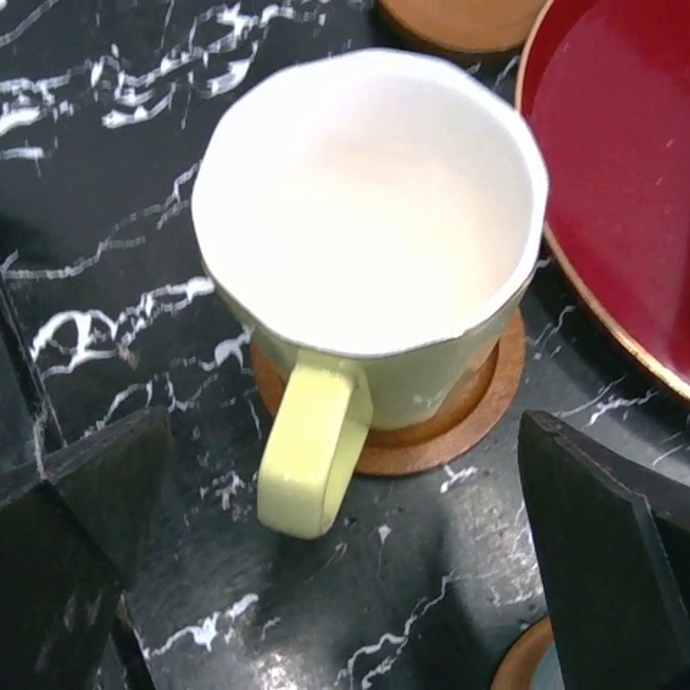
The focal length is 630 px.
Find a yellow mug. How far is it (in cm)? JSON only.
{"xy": [373, 186], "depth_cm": 15.8}
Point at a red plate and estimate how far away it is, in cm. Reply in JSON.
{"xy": [631, 75], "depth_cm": 30.2}
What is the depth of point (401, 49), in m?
0.314
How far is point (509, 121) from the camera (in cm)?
14.7
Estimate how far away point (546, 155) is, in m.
0.284
